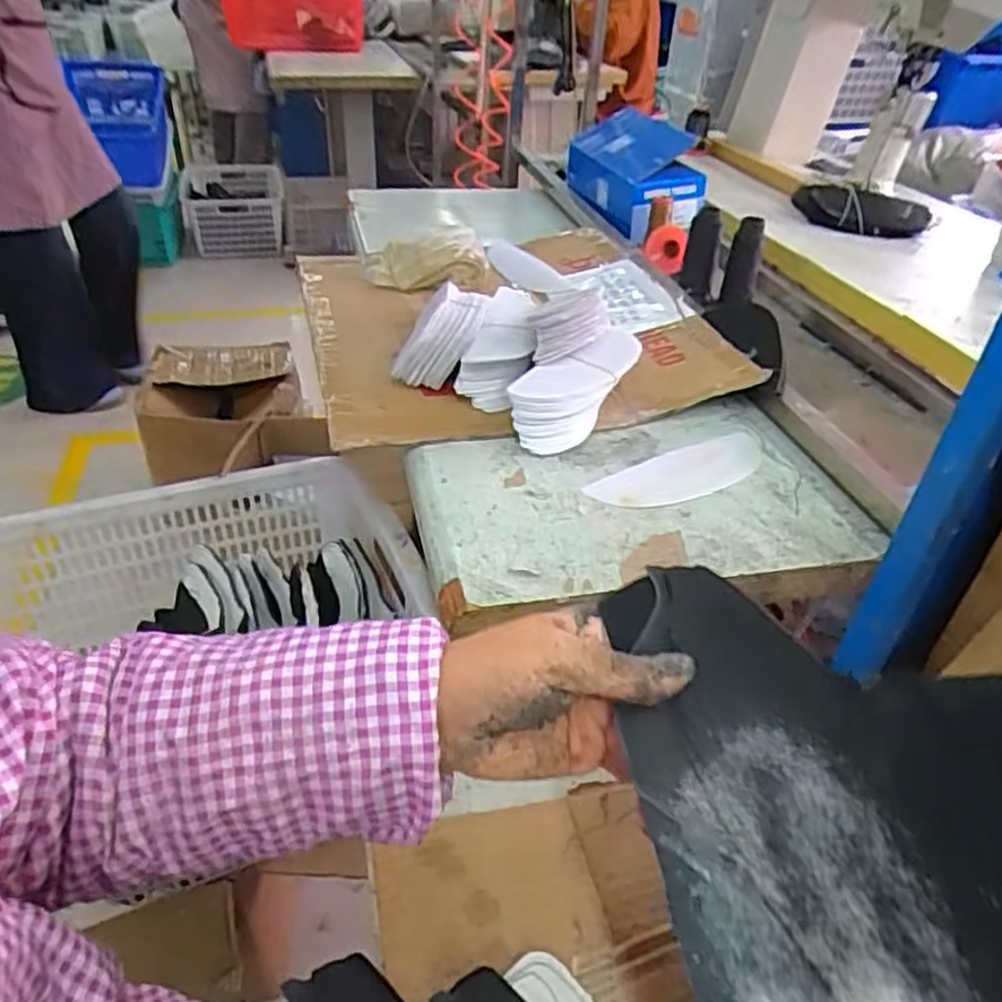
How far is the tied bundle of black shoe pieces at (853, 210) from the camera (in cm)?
118.1
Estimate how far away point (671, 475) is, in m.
0.73
